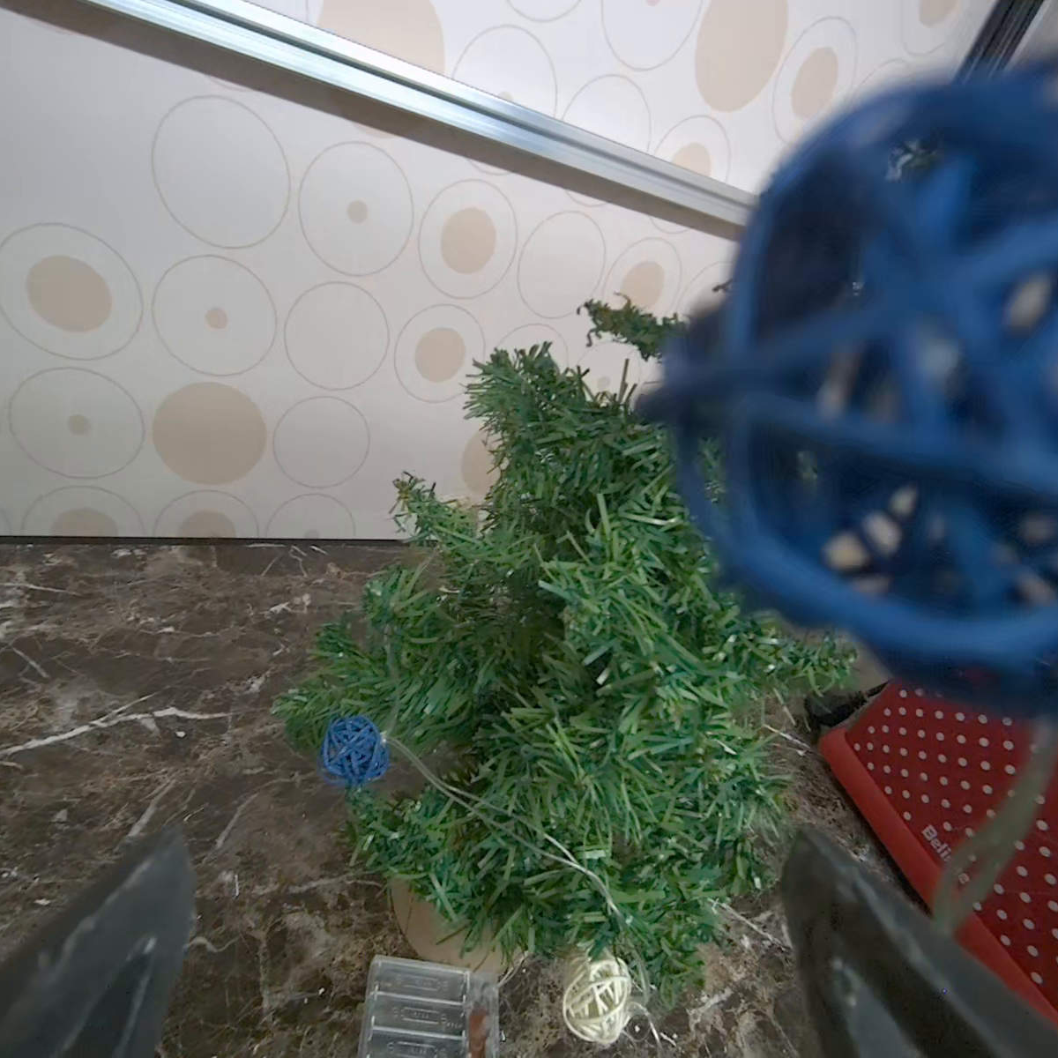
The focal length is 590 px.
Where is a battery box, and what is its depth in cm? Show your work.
Pixel: (424, 1003)
Endpoints: (364, 1006), (498, 1006)
Span in the image = 498 - 364 = 134 px
True span ≈ 7.9 cm
Depth = focal length * true span / span in the image = 590 * 7.9 / 134 = 34.8 cm
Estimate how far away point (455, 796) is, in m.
0.25
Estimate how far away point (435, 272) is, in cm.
59.6
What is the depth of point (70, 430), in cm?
54.8
